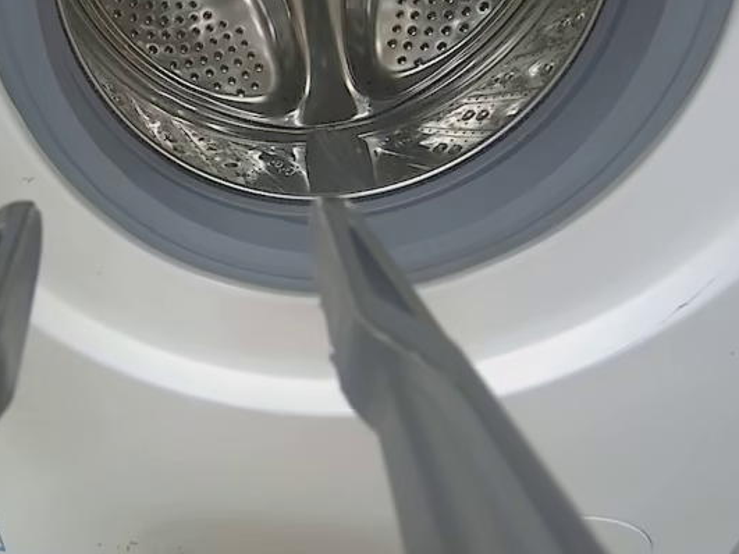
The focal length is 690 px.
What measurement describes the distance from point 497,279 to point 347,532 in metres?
0.236

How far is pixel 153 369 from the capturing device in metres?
0.429

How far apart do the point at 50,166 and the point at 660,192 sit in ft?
1.061

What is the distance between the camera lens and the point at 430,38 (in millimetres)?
749

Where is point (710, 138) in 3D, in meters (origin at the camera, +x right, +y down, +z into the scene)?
(0.164, -0.070, 0.381)

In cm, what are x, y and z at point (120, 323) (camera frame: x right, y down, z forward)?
(-15.5, 3.2, 41.9)

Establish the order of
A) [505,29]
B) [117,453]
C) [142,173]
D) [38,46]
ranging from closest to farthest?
[38,46]
[142,173]
[117,453]
[505,29]

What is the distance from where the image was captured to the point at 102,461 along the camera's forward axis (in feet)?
1.558

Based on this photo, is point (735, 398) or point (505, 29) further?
point (505, 29)

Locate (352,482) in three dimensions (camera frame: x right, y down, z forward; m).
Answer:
(-0.015, 0.139, 0.502)

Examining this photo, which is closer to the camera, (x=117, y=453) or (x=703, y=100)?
(x=703, y=100)

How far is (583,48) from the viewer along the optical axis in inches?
15.65

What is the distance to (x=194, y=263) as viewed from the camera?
39.6cm

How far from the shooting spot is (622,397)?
46.3cm

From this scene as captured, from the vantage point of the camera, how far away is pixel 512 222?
39.7 centimetres

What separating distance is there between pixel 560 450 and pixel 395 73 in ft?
1.439

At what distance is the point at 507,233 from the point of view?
40.1 centimetres

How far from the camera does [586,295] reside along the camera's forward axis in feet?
1.438

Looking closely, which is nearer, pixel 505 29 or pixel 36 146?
pixel 36 146

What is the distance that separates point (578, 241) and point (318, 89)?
1.394 ft

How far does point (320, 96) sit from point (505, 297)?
41.2 centimetres

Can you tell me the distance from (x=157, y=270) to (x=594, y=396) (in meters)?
0.267

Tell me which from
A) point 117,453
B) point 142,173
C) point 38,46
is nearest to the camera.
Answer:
point 38,46
